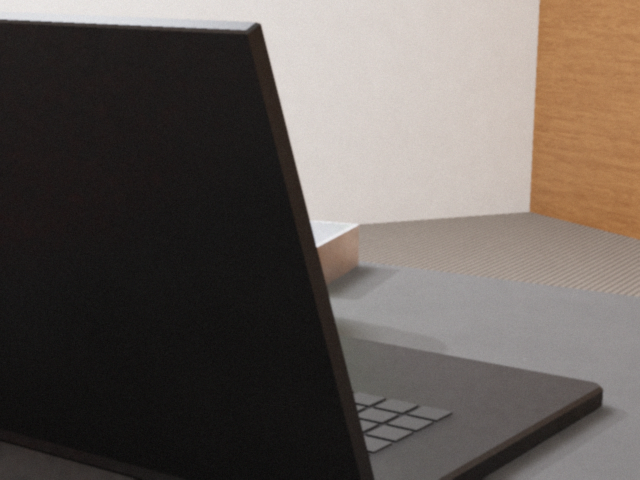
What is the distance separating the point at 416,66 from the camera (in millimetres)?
4997

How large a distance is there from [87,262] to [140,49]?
4.46 inches

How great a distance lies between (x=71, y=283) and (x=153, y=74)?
0.411 ft

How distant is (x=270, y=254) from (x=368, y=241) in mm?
4183

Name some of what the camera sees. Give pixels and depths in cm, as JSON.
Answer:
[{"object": "laptop", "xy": [204, 280], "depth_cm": 51.7}]

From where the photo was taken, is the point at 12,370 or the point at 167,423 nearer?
the point at 167,423

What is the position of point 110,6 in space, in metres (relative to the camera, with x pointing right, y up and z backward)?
(-0.663, 0.739, -4.422)

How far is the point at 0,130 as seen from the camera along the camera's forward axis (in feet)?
1.751

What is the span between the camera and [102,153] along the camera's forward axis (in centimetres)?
50.9

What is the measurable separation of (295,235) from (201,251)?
1.86 inches

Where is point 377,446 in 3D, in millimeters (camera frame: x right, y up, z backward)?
(26, -93, -627)

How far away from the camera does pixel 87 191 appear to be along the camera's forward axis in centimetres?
52.6

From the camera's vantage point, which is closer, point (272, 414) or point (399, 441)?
point (272, 414)

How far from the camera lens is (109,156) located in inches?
19.98

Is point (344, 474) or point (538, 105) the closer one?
point (344, 474)

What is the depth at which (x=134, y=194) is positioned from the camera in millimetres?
512

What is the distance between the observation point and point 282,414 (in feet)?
1.758

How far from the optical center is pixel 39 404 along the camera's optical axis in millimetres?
627
